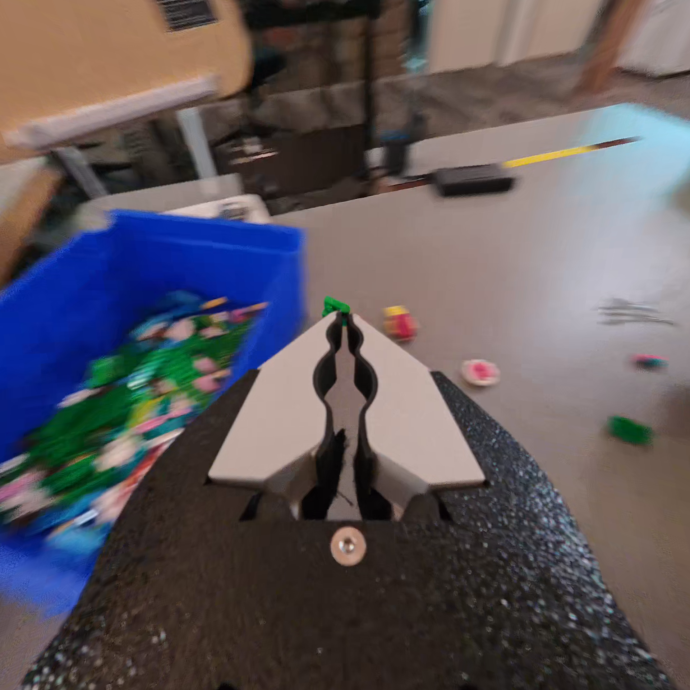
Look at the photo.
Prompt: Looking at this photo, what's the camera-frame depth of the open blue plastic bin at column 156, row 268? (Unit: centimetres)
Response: 34.5

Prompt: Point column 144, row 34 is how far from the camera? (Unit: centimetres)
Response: 29.7

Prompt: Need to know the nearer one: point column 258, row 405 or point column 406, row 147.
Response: point column 258, row 405

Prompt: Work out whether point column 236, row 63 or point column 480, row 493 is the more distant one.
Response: point column 236, row 63

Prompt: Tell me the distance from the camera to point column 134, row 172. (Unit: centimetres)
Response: 196.5

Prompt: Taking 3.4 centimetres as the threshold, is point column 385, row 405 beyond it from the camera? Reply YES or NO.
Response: YES

